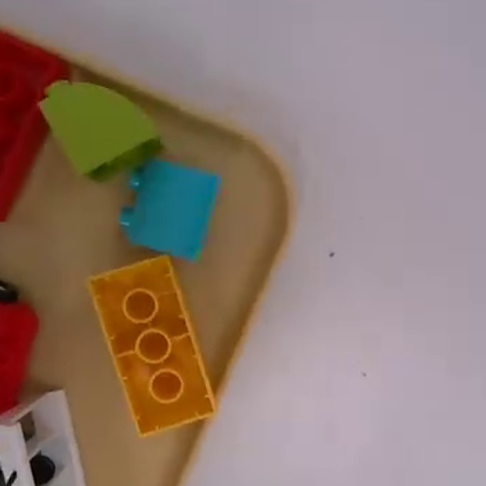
Physically, the orange-yellow brick is about 0.07 meters in length.
The orange-yellow brick has a width of 0.03 meters.
